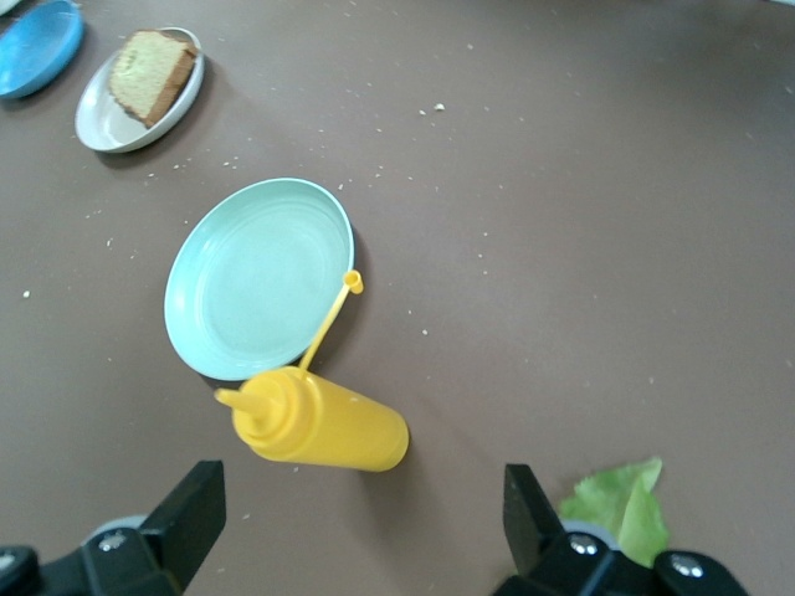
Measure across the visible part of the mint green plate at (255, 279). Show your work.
Real size ≈ 19.7 cm
Edges: (202, 373), (309, 182)
Apparent size = √((309 - 202)² + (373 - 182)²) = 219 px
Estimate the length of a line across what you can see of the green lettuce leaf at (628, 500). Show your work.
Real size ≈ 5.3 cm
Edges: (609, 532), (654, 458)
Apparent size = √((654 - 609)² + (532 - 458)²) = 87 px
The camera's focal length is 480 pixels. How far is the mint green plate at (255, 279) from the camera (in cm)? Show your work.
Depth = focal length · real size / apparent size = 480 · 19.7 / 219 = 43.2 cm
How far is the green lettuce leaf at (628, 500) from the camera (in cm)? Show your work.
Depth = focal length · real size / apparent size = 480 · 5.3 / 87 = 29.2 cm
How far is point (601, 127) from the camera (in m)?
0.398
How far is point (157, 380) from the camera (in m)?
0.459
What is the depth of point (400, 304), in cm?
40.0
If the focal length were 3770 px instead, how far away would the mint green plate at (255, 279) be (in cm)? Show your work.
Depth = focal length · real size / apparent size = 3770 · 19.7 / 219 = 339.1 cm
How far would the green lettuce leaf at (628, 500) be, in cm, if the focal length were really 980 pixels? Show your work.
Depth = focal length · real size / apparent size = 980 · 5.3 / 87 = 59.7 cm
